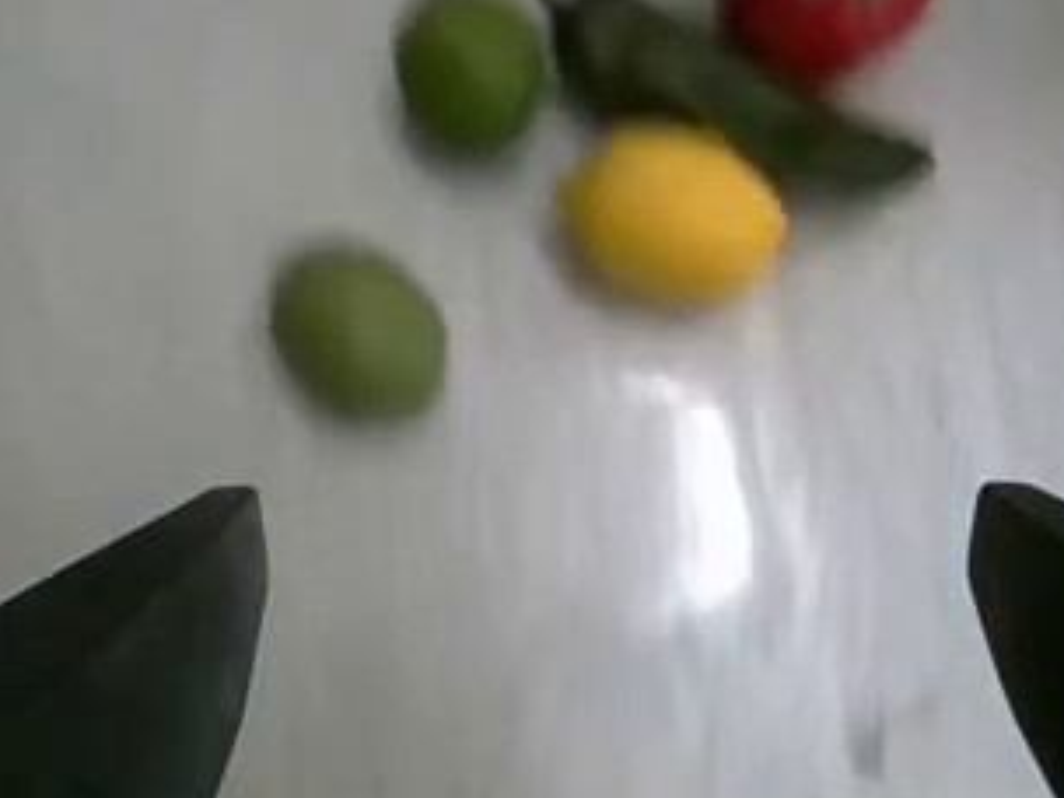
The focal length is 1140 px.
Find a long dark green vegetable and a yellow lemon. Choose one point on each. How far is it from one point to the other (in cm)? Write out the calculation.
Long dark green vegetable: at (645, 64), depth ~ 35.4 cm
Yellow lemon: at (677, 215), depth ~ 33.5 cm
Offset across the image ~ 4.9 cm
Depth offset = 35.4 - 33.5 = 1.9 cm
Distance = sqrt(offset across the image**2 + depth offset**2) = sqrt(4.9**2 + 1.9**2) = 5.3 cm
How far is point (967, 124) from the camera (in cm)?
39.5
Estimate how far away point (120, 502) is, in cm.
35.5
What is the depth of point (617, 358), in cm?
37.2
